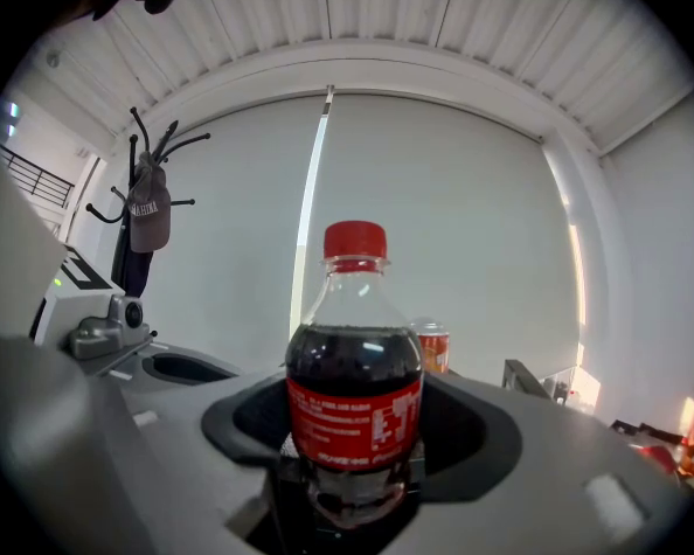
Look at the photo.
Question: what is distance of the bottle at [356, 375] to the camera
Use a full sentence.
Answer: In this image, the depth of the bottle at [356, 375] is roughly 5.2 centimeters.

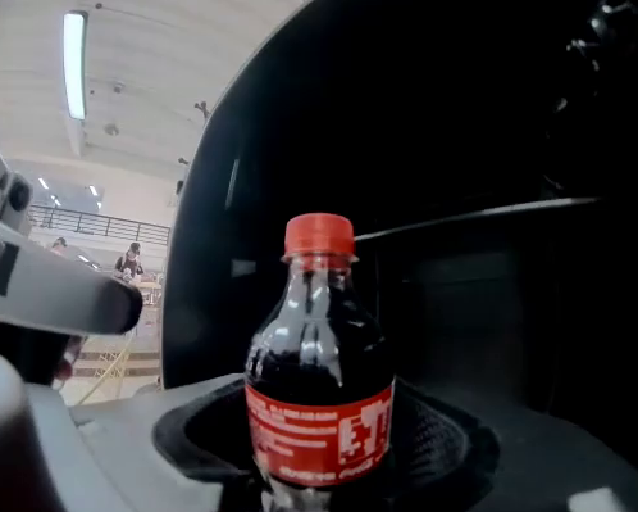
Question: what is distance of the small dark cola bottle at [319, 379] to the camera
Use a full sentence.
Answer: In this image, the depth of the small dark cola bottle at [319, 379] is roughly 4.9 centimeters.

